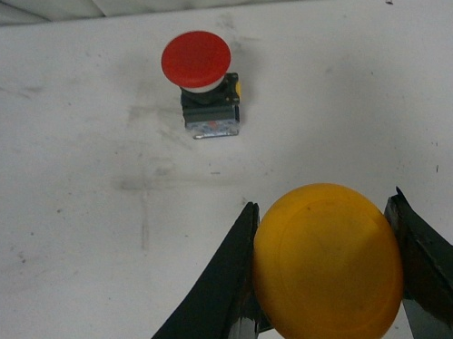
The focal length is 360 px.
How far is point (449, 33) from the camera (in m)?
0.303
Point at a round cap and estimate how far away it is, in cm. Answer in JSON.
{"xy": [328, 279], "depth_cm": 7.8}
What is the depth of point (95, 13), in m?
0.299
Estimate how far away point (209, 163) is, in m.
0.248
